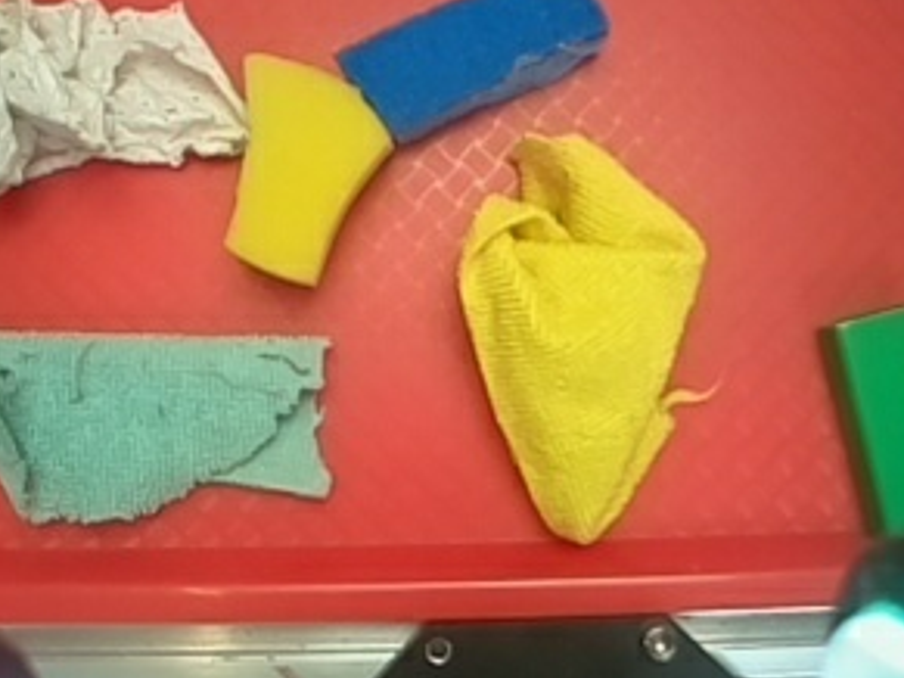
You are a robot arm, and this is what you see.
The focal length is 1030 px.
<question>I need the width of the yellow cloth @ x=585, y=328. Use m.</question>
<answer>0.055 m</answer>
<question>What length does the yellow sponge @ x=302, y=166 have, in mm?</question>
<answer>58 mm</answer>
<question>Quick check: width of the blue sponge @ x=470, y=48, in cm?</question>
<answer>3.0 cm</answer>
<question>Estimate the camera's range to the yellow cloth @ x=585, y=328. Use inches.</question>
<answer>10.1 in</answer>
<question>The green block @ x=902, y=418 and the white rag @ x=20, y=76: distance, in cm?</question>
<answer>26.7 cm</answer>
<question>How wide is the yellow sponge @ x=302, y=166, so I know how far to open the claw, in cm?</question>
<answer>3.5 cm</answer>
